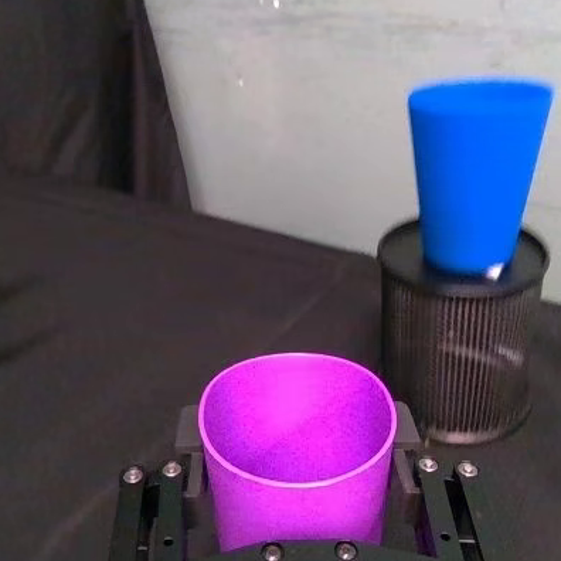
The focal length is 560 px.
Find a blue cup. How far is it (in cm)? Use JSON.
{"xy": [476, 128], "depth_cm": 23.2}
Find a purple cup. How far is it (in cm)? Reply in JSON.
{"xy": [298, 428], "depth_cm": 16.7}
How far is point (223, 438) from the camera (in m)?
0.16
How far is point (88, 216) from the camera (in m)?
0.64
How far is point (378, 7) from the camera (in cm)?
67.0
